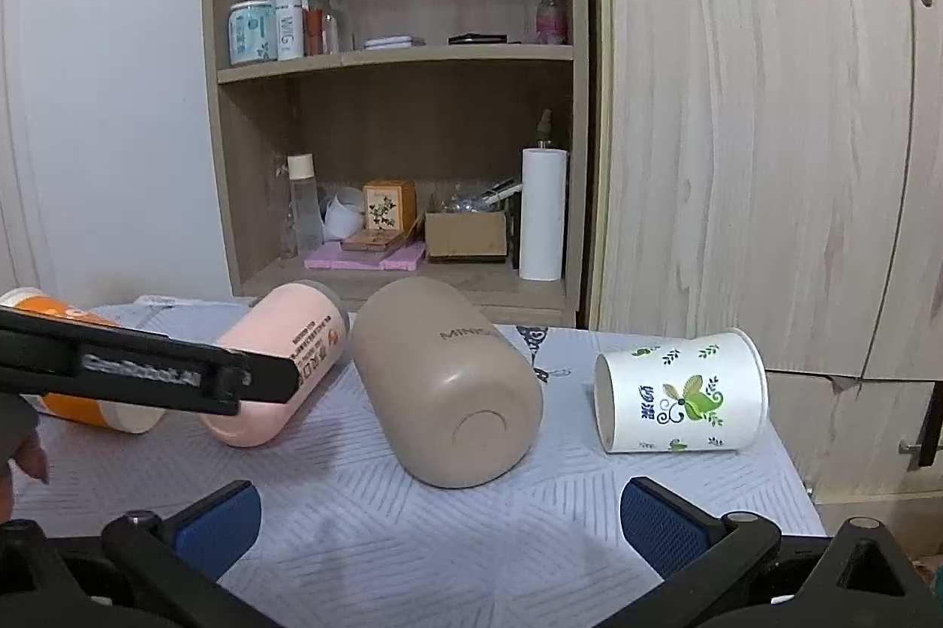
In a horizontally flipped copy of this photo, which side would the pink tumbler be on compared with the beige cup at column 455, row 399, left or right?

right

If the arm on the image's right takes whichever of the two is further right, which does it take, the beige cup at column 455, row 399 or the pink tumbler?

the beige cup

